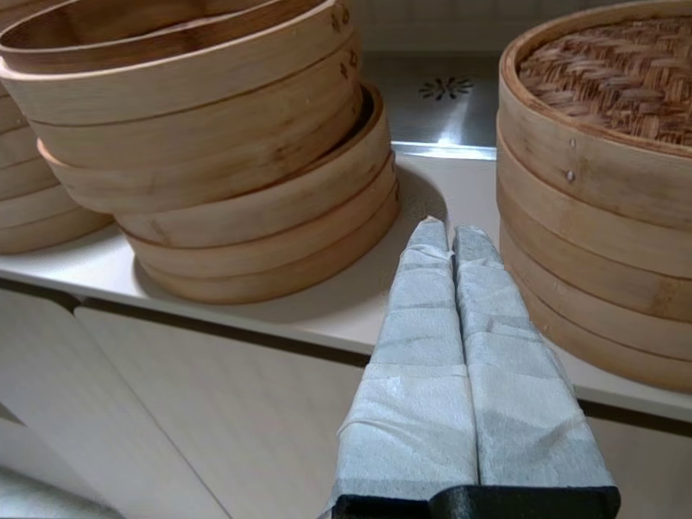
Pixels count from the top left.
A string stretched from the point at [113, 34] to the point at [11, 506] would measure 1171 mm.
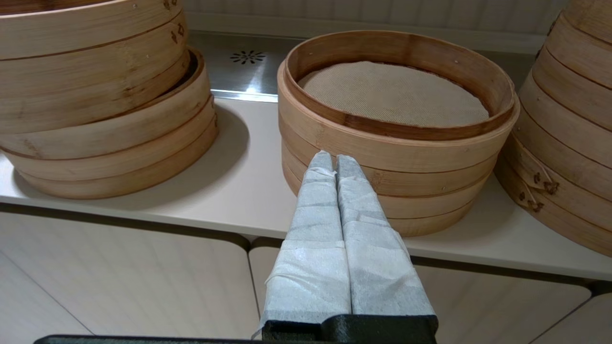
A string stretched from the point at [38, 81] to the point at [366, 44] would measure 360 mm.
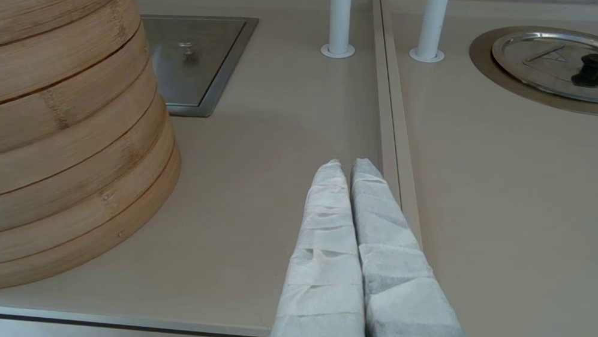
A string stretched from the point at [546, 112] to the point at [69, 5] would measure 548 mm.
